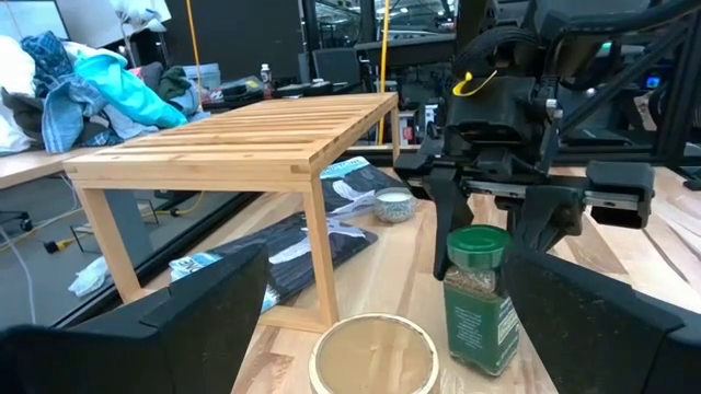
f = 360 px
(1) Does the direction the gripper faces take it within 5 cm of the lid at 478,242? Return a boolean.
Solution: False
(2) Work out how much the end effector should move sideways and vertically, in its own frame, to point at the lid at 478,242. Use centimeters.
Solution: Right 8 cm, down 6 cm.
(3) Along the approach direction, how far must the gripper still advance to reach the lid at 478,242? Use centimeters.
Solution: 12 cm.
